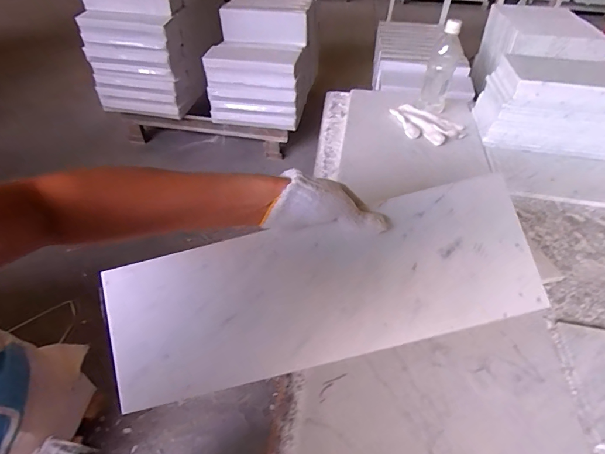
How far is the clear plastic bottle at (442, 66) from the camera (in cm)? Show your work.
Endpoints: (455, 18), (427, 111)
Real span ≈ 22.1 cm
Span in the image = √((455 − 427)² + (111 − 18)²) = 97 px
Focal length ≈ 370 px
Depth = focal length × real span / span in the image = 370 × 22.1 / 97 = 84.3 cm
